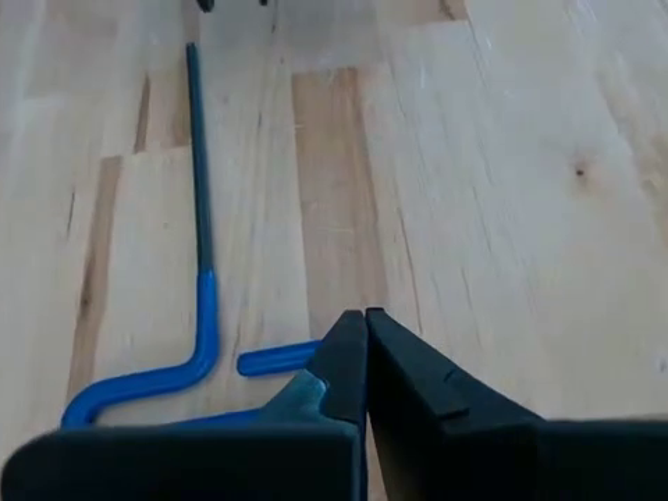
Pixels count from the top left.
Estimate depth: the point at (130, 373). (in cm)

15.5

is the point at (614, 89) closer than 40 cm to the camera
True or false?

true

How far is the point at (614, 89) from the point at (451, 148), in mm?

75

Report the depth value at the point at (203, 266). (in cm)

17.0

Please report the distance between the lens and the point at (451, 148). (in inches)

7.3

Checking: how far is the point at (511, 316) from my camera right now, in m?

0.156

